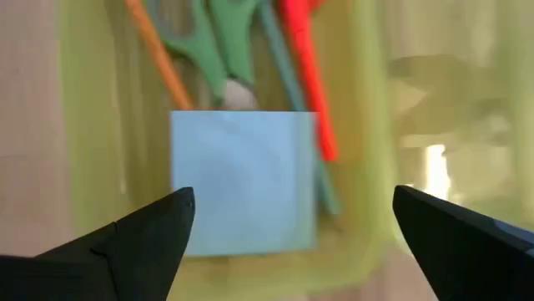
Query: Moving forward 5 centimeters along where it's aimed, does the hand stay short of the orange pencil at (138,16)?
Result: yep
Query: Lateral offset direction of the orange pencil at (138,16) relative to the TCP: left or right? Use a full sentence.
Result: In this image, the orange pencil at (138,16) sits on the gripper's left.
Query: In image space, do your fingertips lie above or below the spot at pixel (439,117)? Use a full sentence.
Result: The fingertips appear below the spot at pixel (439,117) in the picture.
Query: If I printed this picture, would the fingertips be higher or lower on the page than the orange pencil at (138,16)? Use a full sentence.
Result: In the picture, the fingertips appear lower than the orange pencil at (138,16).
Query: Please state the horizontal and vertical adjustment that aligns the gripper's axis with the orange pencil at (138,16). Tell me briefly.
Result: It's 8.1 centimeters to the left and 7.3 centimeters up.
